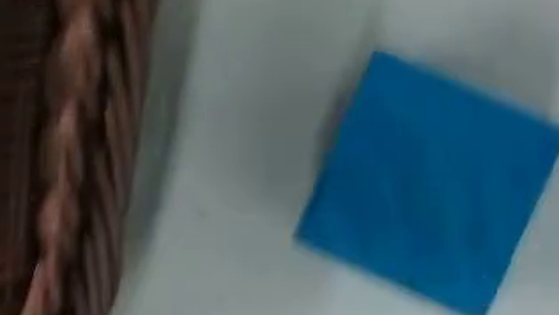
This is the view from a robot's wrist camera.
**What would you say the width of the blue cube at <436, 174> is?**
roughly 0.047 m

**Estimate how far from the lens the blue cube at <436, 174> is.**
roughly 0.246 m

